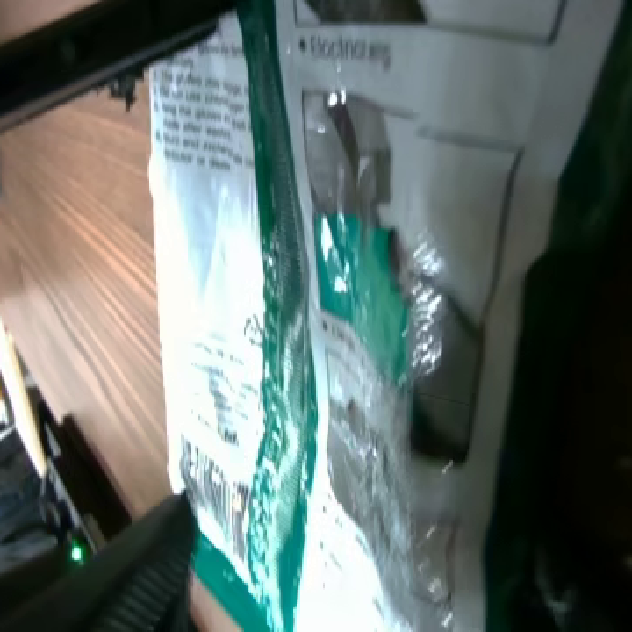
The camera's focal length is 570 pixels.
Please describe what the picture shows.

The picture shows a close view of a shiny white and green plastic package with printed text and a barcode, with a brown wood-grain surface beside it and dark equipment at the edges.

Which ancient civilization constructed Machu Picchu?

The Inca civilization.

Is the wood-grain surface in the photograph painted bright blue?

No, it is brown.

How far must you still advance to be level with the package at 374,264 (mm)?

Approx. 8 millimetres.

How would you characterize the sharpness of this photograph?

Somewhat blurry and soft.

